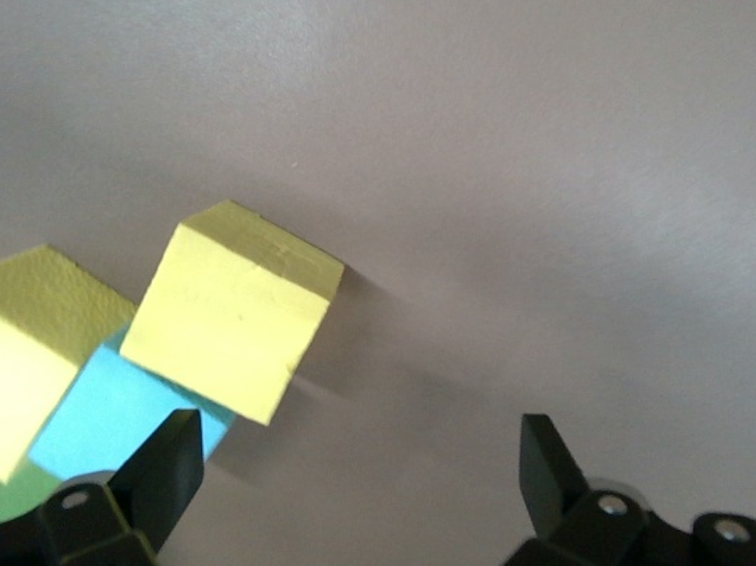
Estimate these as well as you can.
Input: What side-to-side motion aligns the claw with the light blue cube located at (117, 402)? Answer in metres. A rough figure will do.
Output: Left: 0.10m.
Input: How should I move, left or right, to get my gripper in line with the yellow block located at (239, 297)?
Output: Left.
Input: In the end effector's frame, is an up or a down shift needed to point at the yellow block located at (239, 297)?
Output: Up.
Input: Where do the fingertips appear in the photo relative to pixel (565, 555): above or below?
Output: Above.
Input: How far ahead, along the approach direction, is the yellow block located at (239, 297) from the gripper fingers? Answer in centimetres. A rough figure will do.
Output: 4cm.
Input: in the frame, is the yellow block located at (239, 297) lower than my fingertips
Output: No.
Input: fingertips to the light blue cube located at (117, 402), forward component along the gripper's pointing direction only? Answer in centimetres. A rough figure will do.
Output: 5cm.
